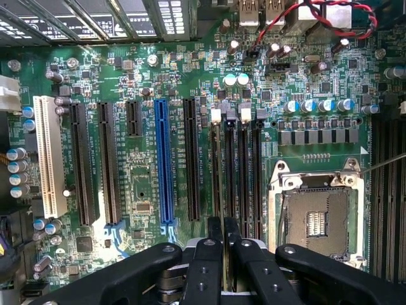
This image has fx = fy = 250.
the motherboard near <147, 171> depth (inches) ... 7.5
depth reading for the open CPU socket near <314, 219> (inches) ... 7.7
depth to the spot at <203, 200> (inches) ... 7.6
